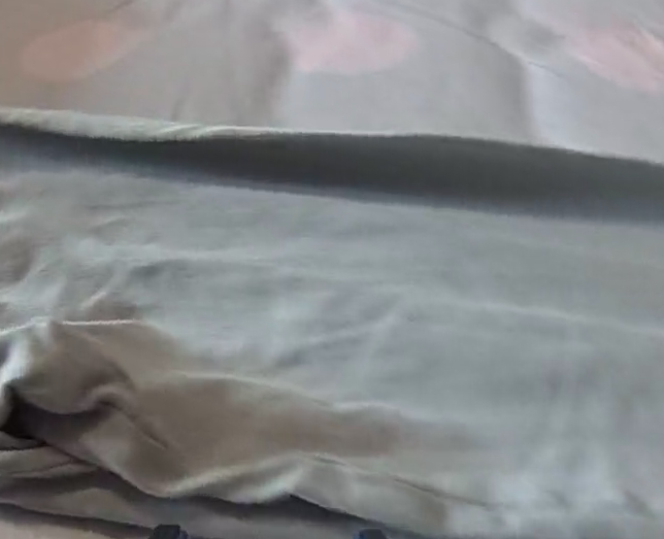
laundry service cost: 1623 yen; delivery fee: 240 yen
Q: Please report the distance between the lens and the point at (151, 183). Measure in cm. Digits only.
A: 31.0
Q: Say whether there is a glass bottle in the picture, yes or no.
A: No, there is no glass bottle in the picture.
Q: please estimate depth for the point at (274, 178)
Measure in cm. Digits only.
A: 29.7
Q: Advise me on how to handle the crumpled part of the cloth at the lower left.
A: Pinch the edge of the fabric gently and pull it outward to smooth the folds without dragging the rest of the cloth.
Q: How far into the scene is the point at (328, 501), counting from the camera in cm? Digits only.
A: 19.2
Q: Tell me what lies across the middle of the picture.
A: It is a piece of soft, light grey-blue fabric, possibly a garment.
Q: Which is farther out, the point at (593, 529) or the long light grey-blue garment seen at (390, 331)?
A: long light grey-blue garment seen at (390, 331)
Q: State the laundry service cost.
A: The laundry service cost is 1623 yen.
